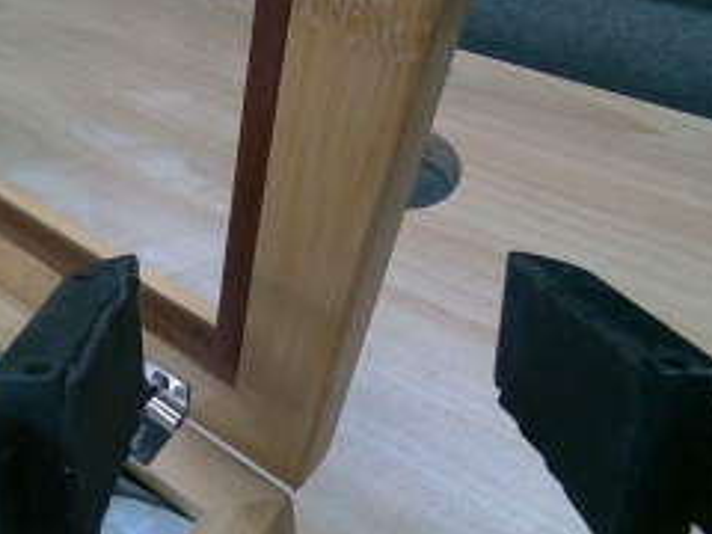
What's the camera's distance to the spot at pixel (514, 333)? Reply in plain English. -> It's roughly 0.100m from the lens.
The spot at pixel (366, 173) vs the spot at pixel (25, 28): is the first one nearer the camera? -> Yes
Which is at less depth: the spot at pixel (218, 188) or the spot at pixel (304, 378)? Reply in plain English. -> The spot at pixel (304, 378) is closer to the camera.
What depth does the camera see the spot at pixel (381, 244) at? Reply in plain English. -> Close to 0.097m.
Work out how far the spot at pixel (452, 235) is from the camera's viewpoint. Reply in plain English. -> It's about 0.259m away.
